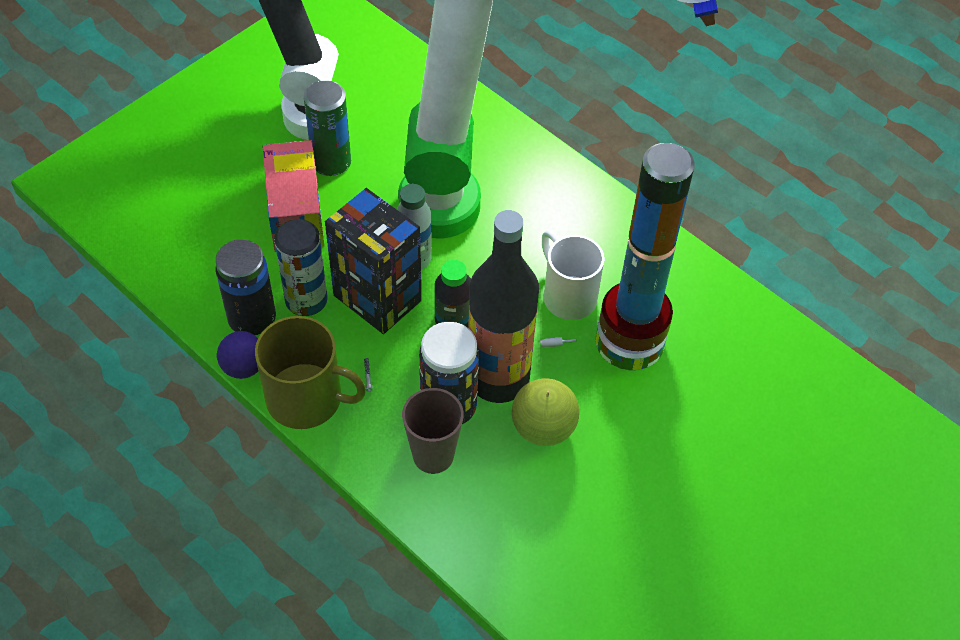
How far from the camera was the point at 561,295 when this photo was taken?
5.294 ft

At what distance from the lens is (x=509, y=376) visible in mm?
1534

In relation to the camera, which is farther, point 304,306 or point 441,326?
point 304,306

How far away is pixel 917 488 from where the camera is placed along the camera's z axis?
153.1cm

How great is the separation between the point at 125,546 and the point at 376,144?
89.9 cm

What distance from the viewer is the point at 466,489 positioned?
1517 mm

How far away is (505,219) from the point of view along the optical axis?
4.444 ft

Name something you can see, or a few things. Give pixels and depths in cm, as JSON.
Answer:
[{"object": "mug", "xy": [298, 360], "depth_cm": 159.2}]

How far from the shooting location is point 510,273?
140.0cm

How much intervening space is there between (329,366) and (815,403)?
1.914 feet

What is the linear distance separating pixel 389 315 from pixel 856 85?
167.3 cm

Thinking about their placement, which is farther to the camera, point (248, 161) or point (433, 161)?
point (248, 161)

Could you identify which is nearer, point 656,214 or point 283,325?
point 656,214

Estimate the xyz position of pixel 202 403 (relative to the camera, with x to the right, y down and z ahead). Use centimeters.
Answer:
(-50.6, 15.2, 241.7)

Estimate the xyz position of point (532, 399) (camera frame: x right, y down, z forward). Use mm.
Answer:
(60, 90, 1504)

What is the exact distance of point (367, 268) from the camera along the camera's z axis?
1.54 meters

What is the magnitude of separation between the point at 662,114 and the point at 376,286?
144.4 cm

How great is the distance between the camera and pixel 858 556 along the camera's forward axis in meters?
1.48
